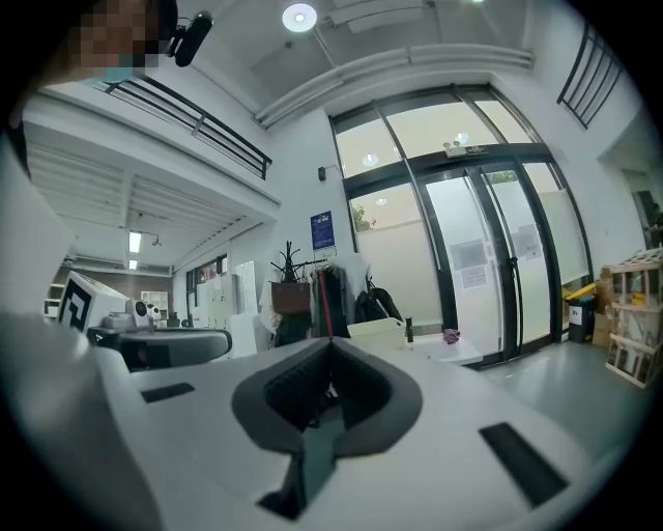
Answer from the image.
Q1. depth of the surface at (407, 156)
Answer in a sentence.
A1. In camera coordinates, the surface at (407, 156) has a depth of 183.1 cm.

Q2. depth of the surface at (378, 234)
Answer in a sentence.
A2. In camera coordinates, the surface at (378, 234) has a depth of 195.7 cm.

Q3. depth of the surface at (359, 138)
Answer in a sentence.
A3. In camera coordinates, the surface at (359, 138) has a depth of 220.1 cm.

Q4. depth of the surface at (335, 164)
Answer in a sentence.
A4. In camera coordinates, the surface at (335, 164) has a depth of 199.8 cm.

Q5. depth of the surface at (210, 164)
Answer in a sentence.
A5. In camera coordinates, the surface at (210, 164) has a depth of 132.7 cm.

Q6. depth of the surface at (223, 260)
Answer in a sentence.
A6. In camera coordinates, the surface at (223, 260) has a depth of 326.2 cm.

